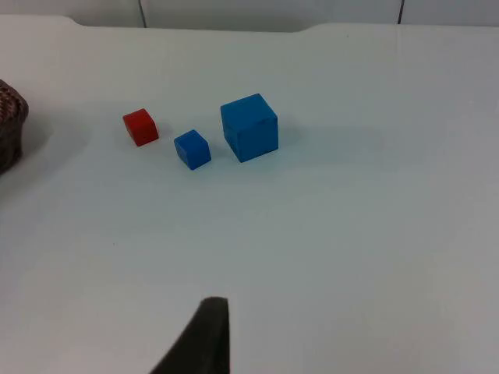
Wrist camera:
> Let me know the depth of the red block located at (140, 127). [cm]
55.8
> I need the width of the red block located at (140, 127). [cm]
3.3
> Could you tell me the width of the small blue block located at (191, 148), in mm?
38
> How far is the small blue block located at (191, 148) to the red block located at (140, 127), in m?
0.076
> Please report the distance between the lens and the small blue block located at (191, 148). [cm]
52.7
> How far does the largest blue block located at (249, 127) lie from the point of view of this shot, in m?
0.513
